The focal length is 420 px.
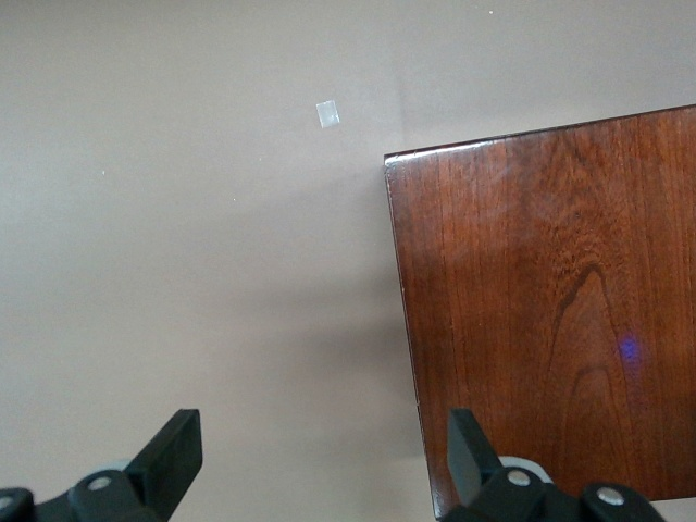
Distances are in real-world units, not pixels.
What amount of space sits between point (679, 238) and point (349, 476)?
0.519 m

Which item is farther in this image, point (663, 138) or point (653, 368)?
point (653, 368)

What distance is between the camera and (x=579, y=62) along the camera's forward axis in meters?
0.505

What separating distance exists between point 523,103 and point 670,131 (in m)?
0.222

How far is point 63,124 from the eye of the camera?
555 millimetres

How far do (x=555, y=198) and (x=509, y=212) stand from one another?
3.7 cm

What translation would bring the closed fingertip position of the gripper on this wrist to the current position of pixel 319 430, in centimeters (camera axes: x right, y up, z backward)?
(-3.7, -17.9, -45.1)

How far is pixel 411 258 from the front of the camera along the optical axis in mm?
350

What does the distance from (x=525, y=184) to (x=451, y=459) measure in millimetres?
252

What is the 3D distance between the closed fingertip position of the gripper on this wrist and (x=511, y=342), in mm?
243

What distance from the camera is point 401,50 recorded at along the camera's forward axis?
0.515 metres

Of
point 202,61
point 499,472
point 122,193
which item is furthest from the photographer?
point 122,193

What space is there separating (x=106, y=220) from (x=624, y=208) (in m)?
0.607

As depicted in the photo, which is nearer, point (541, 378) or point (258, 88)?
point (541, 378)

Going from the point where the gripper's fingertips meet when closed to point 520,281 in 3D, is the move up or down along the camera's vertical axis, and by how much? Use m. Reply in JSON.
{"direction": "up", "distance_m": 0.049}

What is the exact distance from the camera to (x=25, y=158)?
0.566 metres

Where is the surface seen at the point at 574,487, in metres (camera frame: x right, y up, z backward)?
(0.204, -0.203, -0.382)

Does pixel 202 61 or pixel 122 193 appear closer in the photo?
pixel 202 61

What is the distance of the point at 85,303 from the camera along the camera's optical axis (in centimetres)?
60.1

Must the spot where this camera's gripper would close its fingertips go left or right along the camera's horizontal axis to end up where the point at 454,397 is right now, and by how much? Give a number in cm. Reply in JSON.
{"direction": "right", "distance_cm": 10.1}

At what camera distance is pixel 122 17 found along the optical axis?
0.526 m

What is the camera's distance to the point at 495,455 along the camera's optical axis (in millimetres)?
118

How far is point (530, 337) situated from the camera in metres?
0.357

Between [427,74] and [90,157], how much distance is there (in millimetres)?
456

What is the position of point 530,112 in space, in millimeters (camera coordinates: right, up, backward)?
(222, 190, -519)

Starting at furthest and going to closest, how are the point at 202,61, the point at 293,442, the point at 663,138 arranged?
1. the point at 293,442
2. the point at 202,61
3. the point at 663,138

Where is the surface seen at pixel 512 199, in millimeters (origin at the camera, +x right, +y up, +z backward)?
(129, 53, -337)
